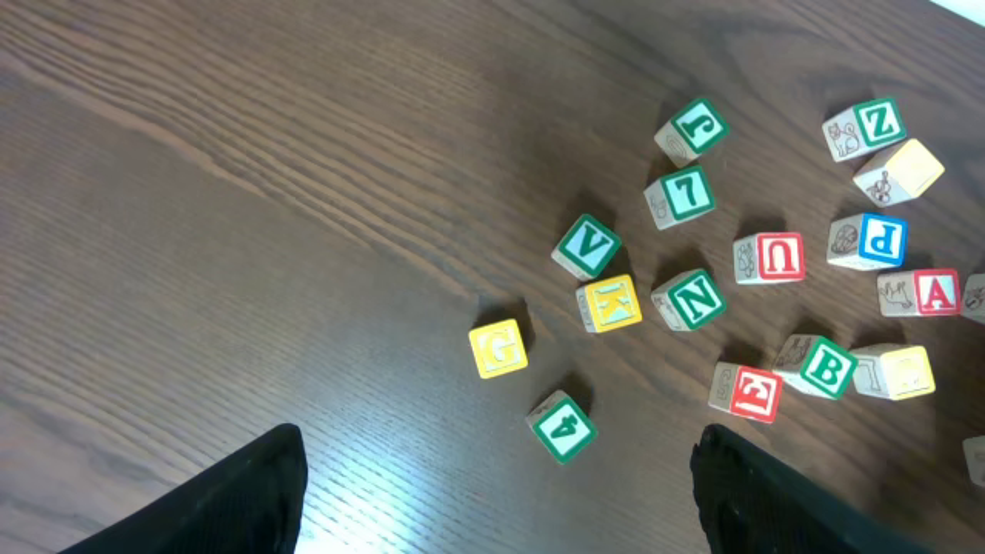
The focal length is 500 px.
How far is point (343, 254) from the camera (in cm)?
33.6
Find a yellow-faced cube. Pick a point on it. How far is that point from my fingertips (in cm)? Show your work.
Where the fingertips would meet: pixel (491, 454), depth ≈ 9.5 cm
Yellow-faced cube: pixel (497, 340), depth ≈ 30.4 cm
Ahead = object depth - fingertip depth = 30.4 - 9.5 = 20.9 cm
Right of the fingertips ≈ 0.2 cm
Down from the fingertips ≈ 0.5 cm
Total distance = √(ahead² + right² + down²) = √(20.9² + 0.2² + 0.5²) = 20.9 cm
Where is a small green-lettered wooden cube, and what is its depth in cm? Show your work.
Location: (559, 422)
Edges: (542, 403), (581, 449)
Size in pixels = √((581 - 542)² + (449 - 403)²) = 60 px
Real size ≈ 3.5 cm
Distance = focal length × real size / size in pixels = 500 × 3.5 / 60 = 29.2 cm
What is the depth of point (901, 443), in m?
0.338
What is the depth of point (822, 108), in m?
0.358
